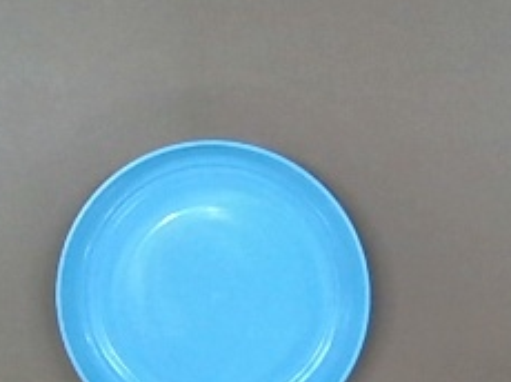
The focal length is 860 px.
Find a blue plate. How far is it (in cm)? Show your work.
Position in the image: (212, 278)
Edges: (56, 295), (369, 295)
Size in the image = 369 − 56 = 313 px
Physical size ≈ 20.0 cm
Distance from the camera = focal length × physical size / size in the image = 860 × 20.0 / 313 = 55.0 cm
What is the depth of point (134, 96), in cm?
55.2
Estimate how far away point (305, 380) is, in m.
0.56
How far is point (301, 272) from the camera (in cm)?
56.0
